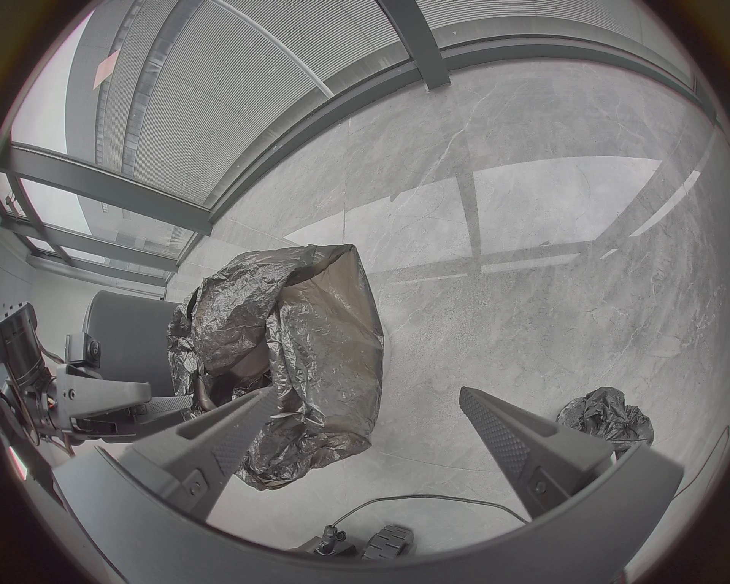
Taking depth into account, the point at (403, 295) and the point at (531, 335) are 8.3 inches apart.
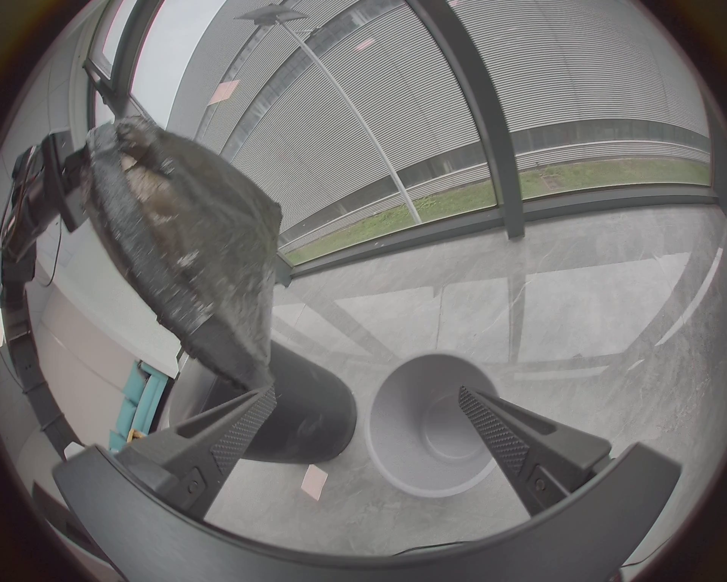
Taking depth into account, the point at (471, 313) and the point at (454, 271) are 8.0 inches apart.
